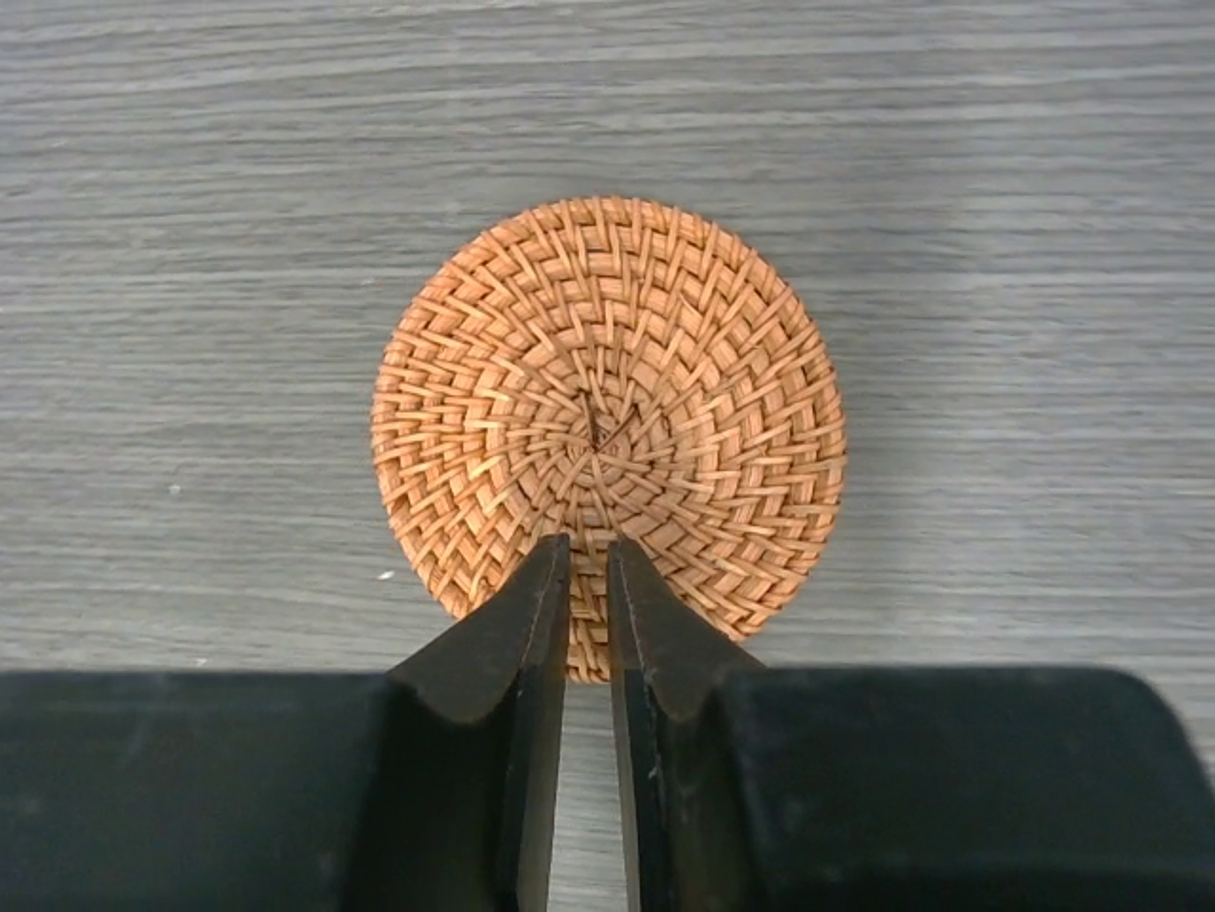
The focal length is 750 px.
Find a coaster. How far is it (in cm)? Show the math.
Location: (604, 371)
Opposite edges: (385, 500), (829, 364)
Size in pixels = sqrt((829 - 385)**2 + (500 - 364)**2) = 464 px
True size ~ 9.4 cm
Depth = focal length * true size / size in pixels = 750 * 9.4 / 464 = 15.2 cm
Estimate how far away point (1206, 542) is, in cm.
14.5
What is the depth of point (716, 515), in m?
0.15
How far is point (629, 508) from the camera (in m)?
0.15
